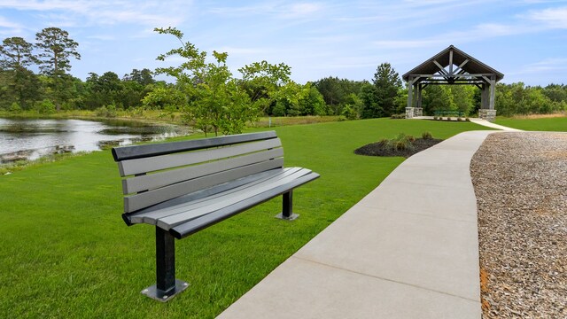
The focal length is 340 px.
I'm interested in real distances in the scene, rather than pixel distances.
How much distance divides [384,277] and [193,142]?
6.49ft

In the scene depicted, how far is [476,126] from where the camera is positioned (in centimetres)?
2128

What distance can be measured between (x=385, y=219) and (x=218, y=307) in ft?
8.05

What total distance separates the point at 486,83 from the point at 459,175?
2718 centimetres

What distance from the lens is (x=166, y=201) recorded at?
276cm

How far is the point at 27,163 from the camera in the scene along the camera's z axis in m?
12.3

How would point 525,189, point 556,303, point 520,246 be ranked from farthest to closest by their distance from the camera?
point 525,189
point 520,246
point 556,303

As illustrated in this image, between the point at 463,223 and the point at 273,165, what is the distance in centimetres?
241

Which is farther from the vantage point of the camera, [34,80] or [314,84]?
[314,84]

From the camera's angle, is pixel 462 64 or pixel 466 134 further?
pixel 462 64

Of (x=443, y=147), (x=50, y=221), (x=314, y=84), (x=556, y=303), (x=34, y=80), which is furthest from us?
(x=314, y=84)

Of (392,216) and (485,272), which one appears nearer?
(485,272)

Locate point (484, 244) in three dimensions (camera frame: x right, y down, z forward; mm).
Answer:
(2120, 894, 3568)

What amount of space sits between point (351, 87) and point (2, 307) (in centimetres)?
8163

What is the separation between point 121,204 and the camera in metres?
5.09

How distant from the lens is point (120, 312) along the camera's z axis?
2289 mm

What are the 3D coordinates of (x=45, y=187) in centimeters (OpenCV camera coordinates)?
(-453, 53, 643)

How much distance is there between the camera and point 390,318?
2162mm

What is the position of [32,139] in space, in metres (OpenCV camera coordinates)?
(-16.23, -1.29, 21.83)

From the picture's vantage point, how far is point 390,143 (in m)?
11.1

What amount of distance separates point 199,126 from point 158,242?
3.84 m

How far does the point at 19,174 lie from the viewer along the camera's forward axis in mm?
8195

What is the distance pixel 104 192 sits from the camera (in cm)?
586
